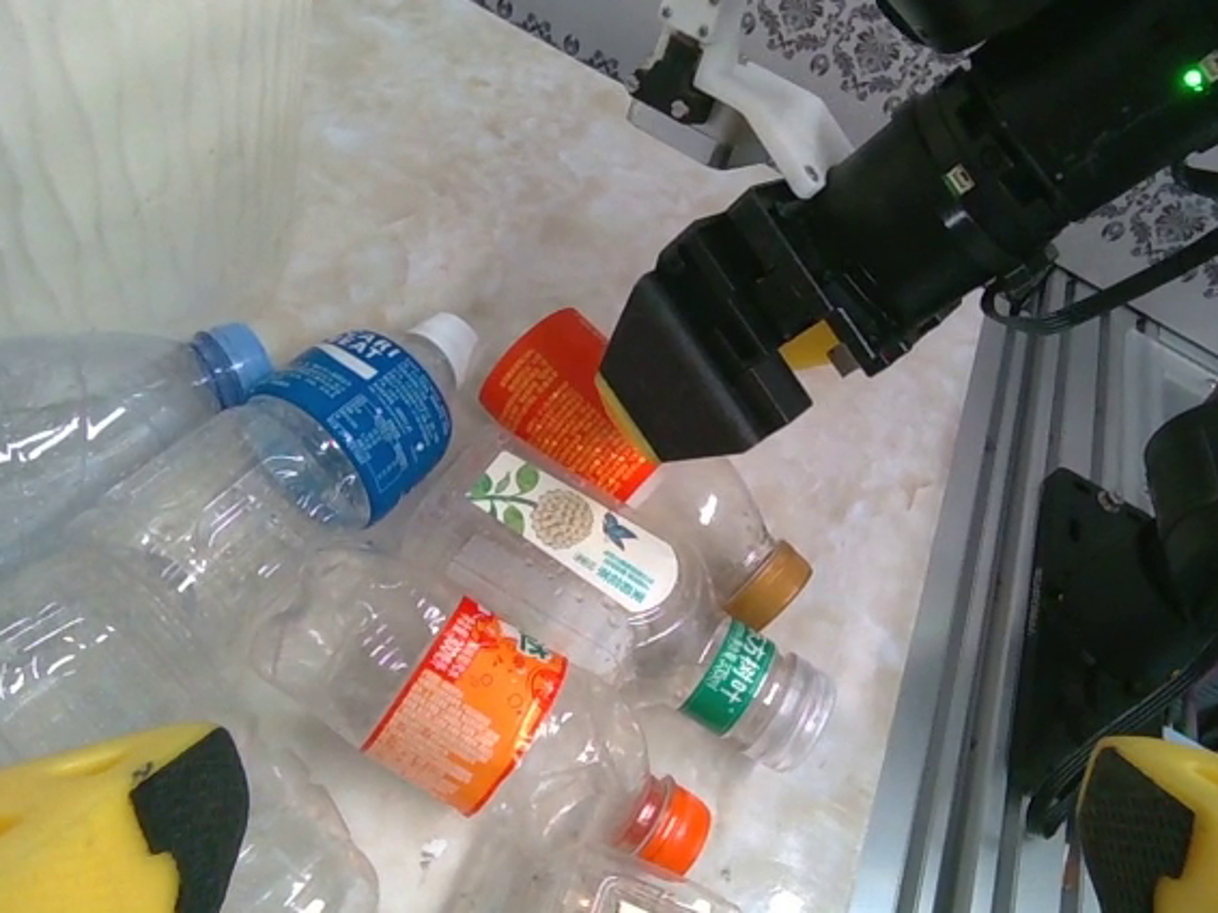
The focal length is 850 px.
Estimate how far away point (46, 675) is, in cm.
20.6
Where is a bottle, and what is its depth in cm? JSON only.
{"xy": [446, 694], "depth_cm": 25.1}
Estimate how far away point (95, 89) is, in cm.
22.8
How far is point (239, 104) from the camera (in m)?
0.276
